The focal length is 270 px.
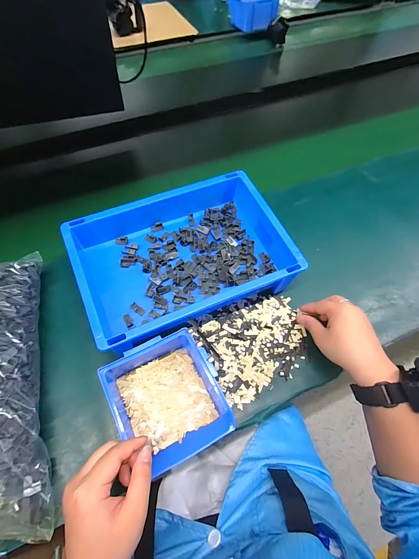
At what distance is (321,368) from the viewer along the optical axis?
1.256 ft

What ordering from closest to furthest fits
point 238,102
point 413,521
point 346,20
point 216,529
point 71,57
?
point 413,521 < point 216,529 < point 71,57 < point 238,102 < point 346,20

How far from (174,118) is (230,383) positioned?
650 millimetres

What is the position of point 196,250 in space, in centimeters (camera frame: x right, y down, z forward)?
(-2.2, -4.3, 45.3)

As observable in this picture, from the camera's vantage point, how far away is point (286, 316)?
42.7 centimetres

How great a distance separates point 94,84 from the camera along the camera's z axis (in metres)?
0.600

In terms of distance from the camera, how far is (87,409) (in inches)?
13.52

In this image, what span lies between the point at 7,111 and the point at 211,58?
62.0cm

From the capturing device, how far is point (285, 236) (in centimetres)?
42.0

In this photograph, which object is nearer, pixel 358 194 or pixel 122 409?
pixel 122 409

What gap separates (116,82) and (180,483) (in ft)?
2.630

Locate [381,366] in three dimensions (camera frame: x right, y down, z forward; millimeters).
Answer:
(202, 106, 320)

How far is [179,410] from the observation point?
0.336 metres

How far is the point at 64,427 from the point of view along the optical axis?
33.1 cm

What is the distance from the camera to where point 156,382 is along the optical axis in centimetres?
35.3

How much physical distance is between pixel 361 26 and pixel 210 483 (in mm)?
1640

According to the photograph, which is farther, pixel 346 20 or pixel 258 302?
pixel 346 20

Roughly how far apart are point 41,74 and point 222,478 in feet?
2.753

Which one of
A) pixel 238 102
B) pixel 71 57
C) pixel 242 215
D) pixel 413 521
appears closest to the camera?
pixel 413 521

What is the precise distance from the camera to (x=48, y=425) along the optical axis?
13.02 inches

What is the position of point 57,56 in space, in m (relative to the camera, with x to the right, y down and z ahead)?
(-0.297, -0.429, 0.560)

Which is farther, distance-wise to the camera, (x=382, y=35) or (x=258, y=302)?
(x=382, y=35)

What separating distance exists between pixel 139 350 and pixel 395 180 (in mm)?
637
